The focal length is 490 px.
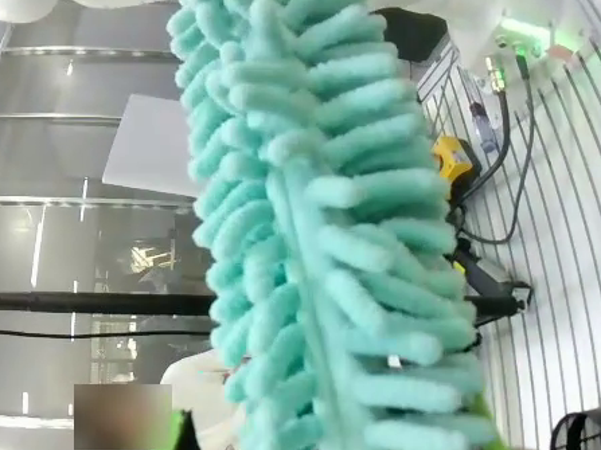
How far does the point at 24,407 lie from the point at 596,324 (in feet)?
7.929

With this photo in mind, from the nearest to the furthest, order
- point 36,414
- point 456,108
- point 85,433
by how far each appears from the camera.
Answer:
point 456,108, point 85,433, point 36,414

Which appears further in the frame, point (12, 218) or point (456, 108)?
point (12, 218)

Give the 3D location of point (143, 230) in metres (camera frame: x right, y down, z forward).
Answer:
(-0.894, 0.020, 2.701)

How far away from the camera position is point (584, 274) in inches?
17.19

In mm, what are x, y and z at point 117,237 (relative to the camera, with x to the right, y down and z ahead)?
(-1027, 55, 2633)

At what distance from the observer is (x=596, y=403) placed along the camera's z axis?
384mm

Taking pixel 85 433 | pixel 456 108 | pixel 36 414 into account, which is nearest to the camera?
pixel 456 108

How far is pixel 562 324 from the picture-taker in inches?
17.73

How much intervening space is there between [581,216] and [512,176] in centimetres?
11.6

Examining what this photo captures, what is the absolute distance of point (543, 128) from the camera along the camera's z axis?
0.498 m

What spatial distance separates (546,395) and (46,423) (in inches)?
90.88

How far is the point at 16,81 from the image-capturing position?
2.746 metres

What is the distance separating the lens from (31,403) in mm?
2032

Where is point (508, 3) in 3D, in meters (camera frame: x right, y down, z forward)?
(0.207, -0.222, 0.423)

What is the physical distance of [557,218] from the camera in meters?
0.479

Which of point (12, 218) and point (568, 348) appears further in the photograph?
point (12, 218)

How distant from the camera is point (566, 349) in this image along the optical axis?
0.438 meters

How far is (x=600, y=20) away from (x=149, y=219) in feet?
8.599

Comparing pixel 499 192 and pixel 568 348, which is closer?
pixel 568 348

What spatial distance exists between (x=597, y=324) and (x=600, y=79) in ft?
0.790

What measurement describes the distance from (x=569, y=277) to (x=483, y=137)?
0.212 m

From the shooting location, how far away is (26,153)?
2.608 meters
